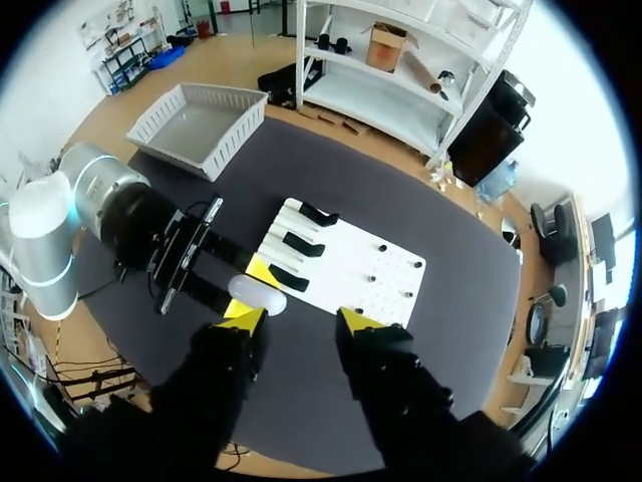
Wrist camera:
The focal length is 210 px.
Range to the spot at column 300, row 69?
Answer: 1162 mm
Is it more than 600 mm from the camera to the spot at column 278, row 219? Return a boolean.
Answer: false
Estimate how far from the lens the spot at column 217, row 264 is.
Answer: 352 mm
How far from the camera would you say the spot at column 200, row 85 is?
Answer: 432 mm
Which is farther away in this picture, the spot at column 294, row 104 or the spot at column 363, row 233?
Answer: the spot at column 294, row 104
